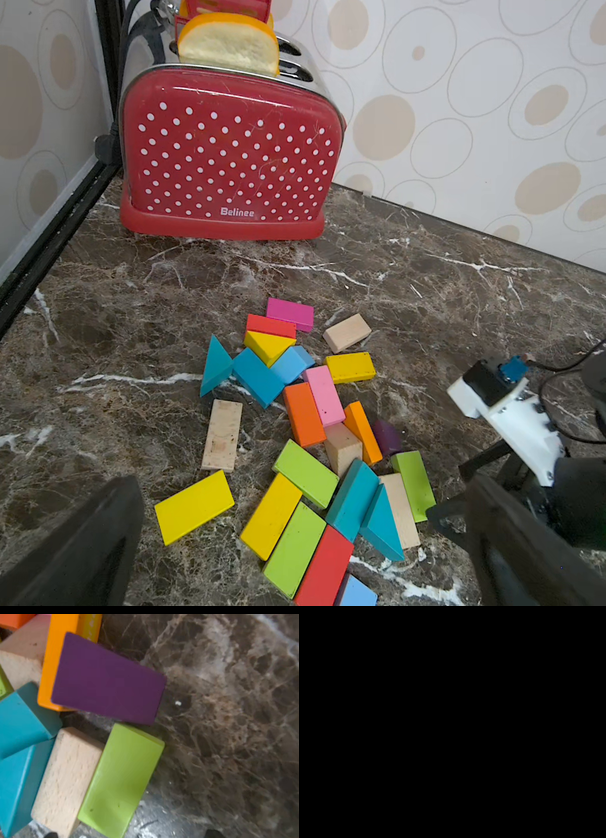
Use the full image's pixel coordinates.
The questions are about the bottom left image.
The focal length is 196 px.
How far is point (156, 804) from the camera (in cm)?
12.3
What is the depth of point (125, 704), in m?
0.104
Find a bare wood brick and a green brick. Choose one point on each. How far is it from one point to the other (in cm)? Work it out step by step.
Bare wood brick: pixel (65, 780), depth ≈ 12.0 cm
Green brick: pixel (119, 782), depth ≈ 11.2 cm
Difference in the image plane ≈ 3.4 cm
Depth difference = 12.0 − 11.2 = 0.8 cm
Distance = √(difference in the image plane² + depth difference²) = √(3.4² + 0.8²) = 3.5 cm
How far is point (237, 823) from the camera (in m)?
0.114
